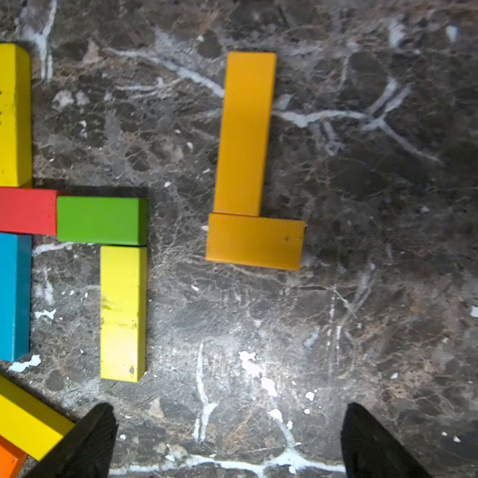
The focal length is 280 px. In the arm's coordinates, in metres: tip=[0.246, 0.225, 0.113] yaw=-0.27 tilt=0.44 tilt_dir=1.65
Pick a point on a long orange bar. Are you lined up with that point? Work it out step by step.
Long orange bar: at (245, 133)
Where the gripper would land: (251, 321)
Gap right in the image ≈ -0.003 m
Gap up in the image ≈ 0.113 m
Image right, in the arm's axes = (cos(yaw), sin(yaw)) = (cos(-0.27), sin(-0.27)) = (0.964, -0.267)
Image up, in the arm's axes = (-sin(yaw), cos(yaw)) = (0.267, 0.964)
Move = gap right · image right + gap up · image up = -0.003 · (0.964, -0.267) + 0.113 · (0.267, 0.964) = (0.027, 0.110) m
New position = tip + move = (0.246, 0.225) + (0.027, 0.110) = (0.273, 0.335) m
Distance to move = √(0.027² + 0.110²) = 0.113 m
Lined up (within 0.02 m)? 0.113 ≥ 0.02, so no
